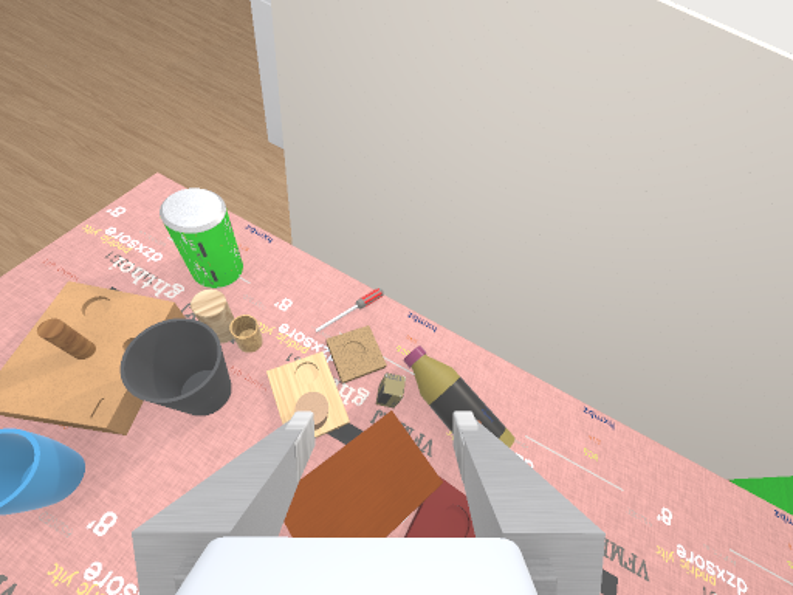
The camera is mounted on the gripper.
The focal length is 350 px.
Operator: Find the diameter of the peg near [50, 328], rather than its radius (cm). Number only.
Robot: 2
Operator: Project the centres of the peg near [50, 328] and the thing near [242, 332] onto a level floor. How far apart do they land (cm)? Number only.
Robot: 15
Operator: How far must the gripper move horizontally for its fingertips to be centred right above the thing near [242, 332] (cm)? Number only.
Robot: 20
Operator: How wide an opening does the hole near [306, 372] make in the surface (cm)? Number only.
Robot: 3
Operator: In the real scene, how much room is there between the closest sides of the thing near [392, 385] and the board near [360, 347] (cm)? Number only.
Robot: 2
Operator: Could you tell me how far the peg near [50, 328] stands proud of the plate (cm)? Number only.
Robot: 6
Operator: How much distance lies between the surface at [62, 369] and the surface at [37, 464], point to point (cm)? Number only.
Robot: 10
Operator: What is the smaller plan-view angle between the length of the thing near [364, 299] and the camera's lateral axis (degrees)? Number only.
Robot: 40
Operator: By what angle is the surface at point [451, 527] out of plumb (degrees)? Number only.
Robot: 90
